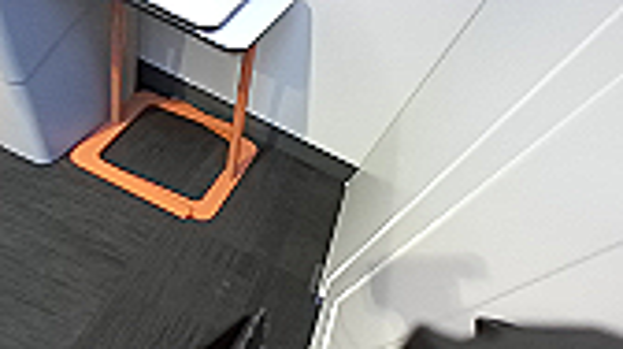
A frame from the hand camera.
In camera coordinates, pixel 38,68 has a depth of 77.4 cm.
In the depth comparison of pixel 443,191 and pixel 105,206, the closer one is pixel 443,191.
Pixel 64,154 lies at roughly 102.0 cm from the camera.
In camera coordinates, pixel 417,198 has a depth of 71.8 cm.
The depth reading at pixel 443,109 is 81.7 cm.
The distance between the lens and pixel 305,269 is 110.3 cm.
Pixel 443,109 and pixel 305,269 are 64.3 cm apart.
